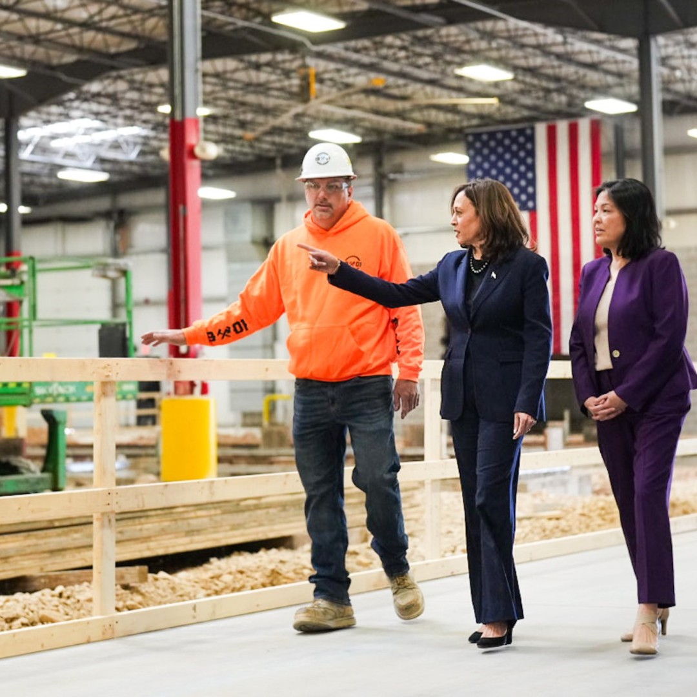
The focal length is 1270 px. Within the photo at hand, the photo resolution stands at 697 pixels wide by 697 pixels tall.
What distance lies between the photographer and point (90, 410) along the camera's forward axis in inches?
1206

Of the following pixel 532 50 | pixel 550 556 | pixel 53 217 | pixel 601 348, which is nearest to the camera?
pixel 601 348

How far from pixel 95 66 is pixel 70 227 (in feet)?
50.9

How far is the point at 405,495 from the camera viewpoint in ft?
40.3

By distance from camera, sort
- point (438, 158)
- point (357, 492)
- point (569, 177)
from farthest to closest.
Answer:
point (438, 158), point (569, 177), point (357, 492)

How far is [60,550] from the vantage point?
7926 mm

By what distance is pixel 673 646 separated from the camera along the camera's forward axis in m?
4.37

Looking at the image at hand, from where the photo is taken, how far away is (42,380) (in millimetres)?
4668

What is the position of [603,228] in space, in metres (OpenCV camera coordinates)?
(0.90, -0.42, 4.48)

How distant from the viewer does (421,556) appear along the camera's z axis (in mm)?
8859

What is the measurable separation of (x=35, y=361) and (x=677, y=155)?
2628 centimetres

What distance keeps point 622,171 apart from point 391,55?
6.71 m

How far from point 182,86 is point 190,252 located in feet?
5.80

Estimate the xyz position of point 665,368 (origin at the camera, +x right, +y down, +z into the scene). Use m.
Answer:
(1.08, 0.07, 4.35)

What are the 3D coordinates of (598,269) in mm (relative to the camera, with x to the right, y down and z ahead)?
(897, -284, 4566)

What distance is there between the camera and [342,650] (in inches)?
175

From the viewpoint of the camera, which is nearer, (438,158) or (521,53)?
(521,53)

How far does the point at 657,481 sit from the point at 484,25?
19.9 meters

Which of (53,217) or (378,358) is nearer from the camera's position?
(378,358)

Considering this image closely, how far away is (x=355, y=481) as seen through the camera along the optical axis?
4.97 m

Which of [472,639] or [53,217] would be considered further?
[53,217]

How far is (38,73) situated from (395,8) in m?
7.54

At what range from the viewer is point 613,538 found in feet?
25.0
